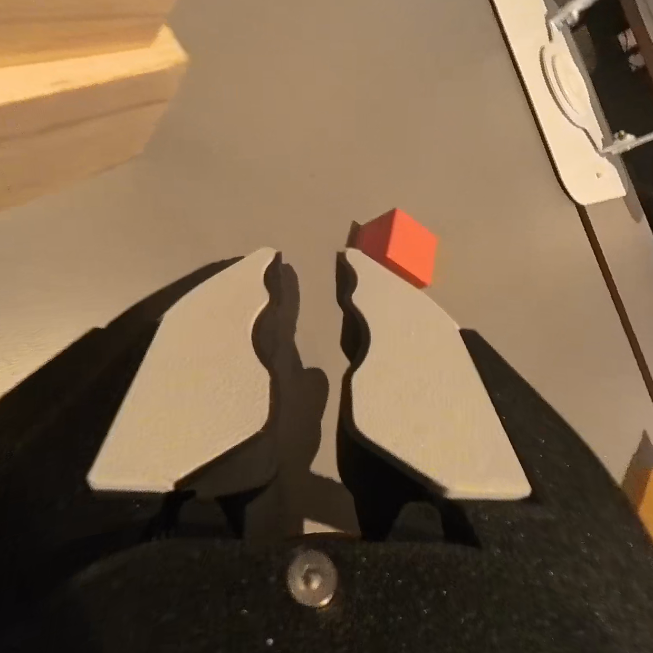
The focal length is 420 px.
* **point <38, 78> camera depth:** 0.07m
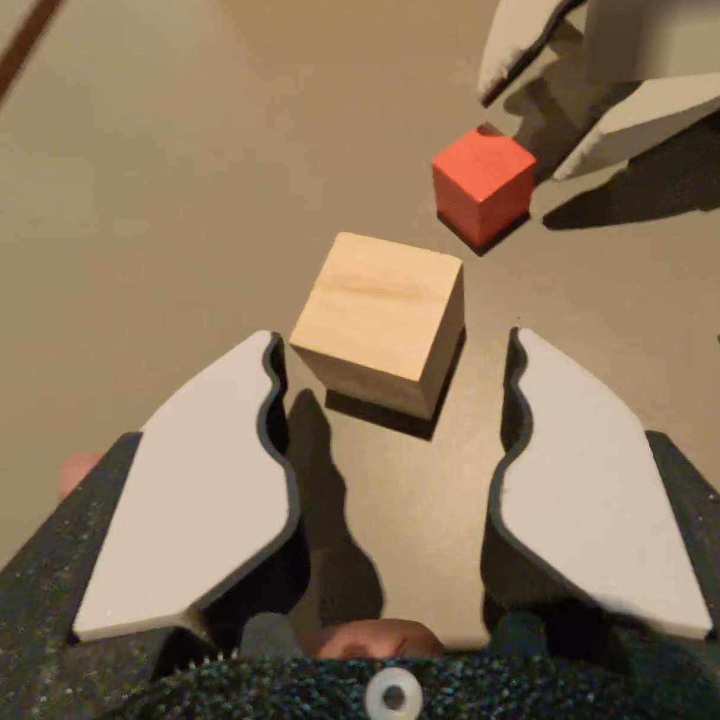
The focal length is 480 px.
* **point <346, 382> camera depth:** 0.15m
